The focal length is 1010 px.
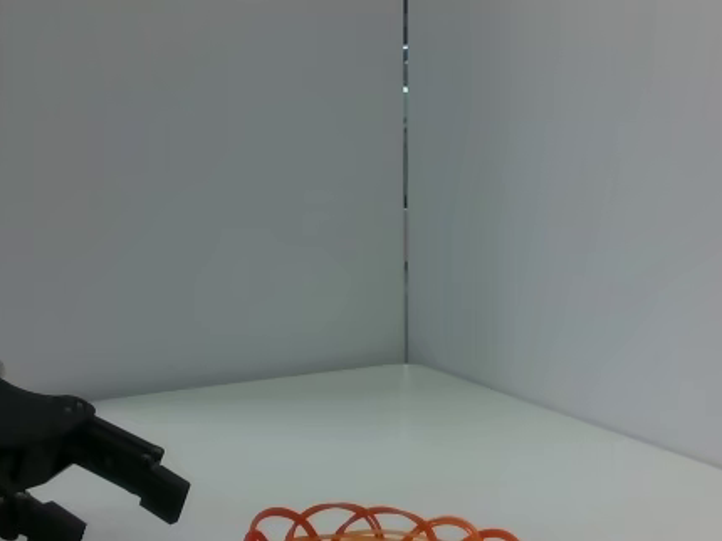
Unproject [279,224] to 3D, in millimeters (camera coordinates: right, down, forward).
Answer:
(-76, -43, 952)

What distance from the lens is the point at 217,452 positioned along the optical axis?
2.355ft

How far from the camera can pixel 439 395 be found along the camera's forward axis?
88.8 centimetres

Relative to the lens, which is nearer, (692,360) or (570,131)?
(692,360)

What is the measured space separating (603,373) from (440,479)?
190 millimetres

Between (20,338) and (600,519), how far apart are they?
50.4 cm

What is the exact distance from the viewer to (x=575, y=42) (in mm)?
802

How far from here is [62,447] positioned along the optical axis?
426 millimetres

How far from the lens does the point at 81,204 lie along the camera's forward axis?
86.2 centimetres

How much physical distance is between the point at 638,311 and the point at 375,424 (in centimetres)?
21.5

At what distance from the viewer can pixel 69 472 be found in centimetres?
67.3

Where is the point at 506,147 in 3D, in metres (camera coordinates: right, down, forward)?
(0.123, -0.105, 0.879)

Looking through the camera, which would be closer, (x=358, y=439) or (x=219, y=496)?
(x=219, y=496)

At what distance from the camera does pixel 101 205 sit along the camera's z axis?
0.87m

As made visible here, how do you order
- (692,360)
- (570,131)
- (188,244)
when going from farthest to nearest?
(188,244) → (570,131) → (692,360)

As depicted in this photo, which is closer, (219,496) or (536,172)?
(219,496)

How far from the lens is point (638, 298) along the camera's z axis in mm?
752

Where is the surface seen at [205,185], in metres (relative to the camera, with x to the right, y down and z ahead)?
(-0.140, -0.076, 0.914)

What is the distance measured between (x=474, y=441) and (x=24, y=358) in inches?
15.18

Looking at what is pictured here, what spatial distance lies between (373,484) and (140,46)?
17.47 inches

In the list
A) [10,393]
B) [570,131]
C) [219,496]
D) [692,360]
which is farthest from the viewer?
[570,131]

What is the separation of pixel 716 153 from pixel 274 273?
418 mm

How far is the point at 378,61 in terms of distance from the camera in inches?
38.91
